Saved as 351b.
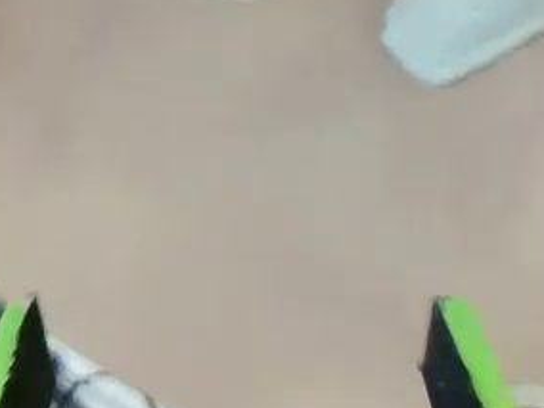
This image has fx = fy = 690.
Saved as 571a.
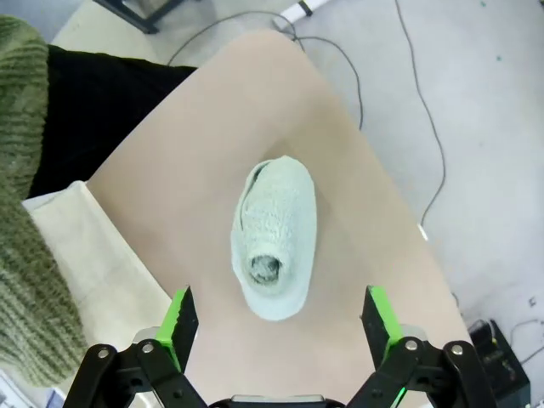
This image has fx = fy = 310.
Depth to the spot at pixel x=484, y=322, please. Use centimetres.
129.8
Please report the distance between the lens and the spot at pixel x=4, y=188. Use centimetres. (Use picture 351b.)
62.2
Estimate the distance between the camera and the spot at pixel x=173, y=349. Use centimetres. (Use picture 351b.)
54.6
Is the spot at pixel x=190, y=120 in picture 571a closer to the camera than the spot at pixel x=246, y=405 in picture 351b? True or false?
True.
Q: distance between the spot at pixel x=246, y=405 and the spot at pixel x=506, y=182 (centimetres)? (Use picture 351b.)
25.3
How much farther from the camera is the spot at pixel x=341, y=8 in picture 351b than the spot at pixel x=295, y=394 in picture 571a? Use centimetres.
8.9
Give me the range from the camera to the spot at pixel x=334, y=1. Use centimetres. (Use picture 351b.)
52.0
